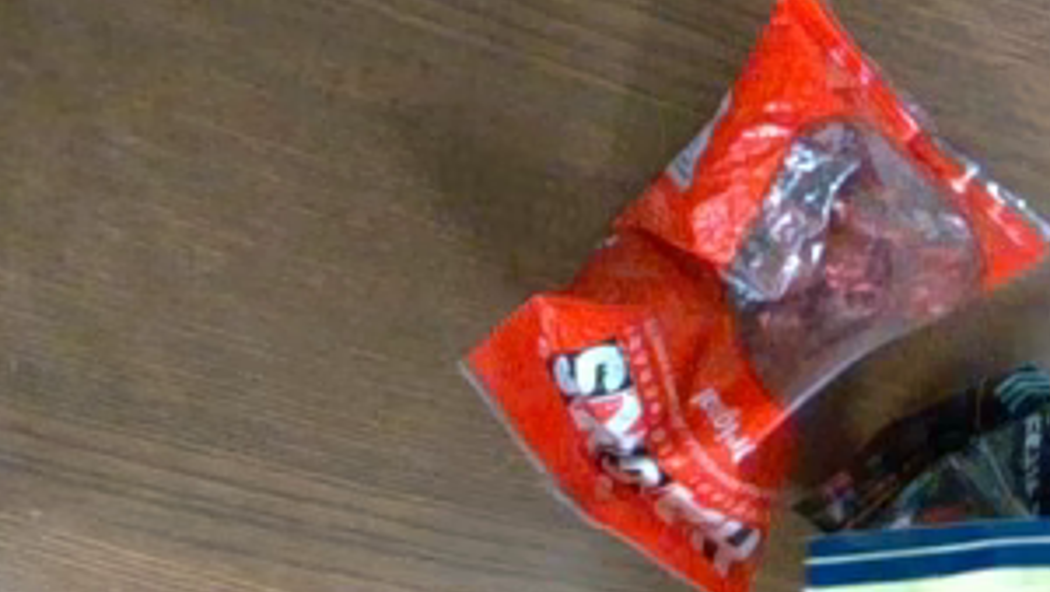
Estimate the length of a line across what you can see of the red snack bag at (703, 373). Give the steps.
Real size ≈ 14.0 cm
Edges: (583, 513), (922, 121)
Apparent size = √((922 − 583)² + (513 − 121)²) = 518 px
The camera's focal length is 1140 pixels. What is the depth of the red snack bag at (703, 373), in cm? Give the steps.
Distance from the camera = focal length × real size / apparent size = 1140 × 14.0 / 518 = 30.8 cm
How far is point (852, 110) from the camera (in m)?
0.302
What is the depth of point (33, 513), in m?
0.351
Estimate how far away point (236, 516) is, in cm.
35.2
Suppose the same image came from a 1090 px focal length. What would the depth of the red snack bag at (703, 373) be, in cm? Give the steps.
Distance from the camera = focal length × real size / apparent size = 1090 × 14.0 / 518 = 29.5 cm
